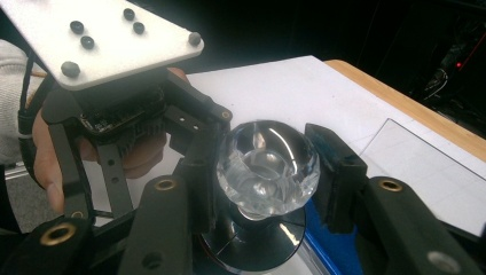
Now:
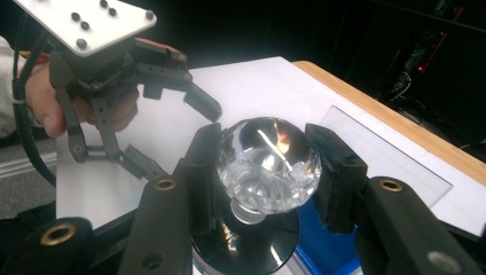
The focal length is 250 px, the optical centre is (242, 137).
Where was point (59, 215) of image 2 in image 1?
hidden
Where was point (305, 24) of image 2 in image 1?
[332, 20]
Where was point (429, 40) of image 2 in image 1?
[470, 33]
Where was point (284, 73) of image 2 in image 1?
[317, 75]
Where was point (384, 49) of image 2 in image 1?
[419, 45]
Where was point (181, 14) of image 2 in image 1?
[204, 12]
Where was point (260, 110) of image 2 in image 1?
[294, 117]
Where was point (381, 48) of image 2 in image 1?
[415, 44]
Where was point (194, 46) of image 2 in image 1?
[216, 45]
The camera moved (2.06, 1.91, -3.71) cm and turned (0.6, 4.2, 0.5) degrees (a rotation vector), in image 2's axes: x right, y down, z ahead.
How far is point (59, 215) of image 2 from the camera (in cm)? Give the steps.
Same point in image 1: hidden, so can't triangulate
Estimated depth ≈ 25.0 cm
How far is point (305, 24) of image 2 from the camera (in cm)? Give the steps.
Same point in image 1: (332, 20)
Lens distortion: small
With the camera's turn undone = (332, 20) rotated by (-0.6, -4.2, -0.5) degrees = (310, 25)
Shift in x = 310 - 305 = 5 px, too small to triangulate
Estimated depth ≈ 141.9 cm
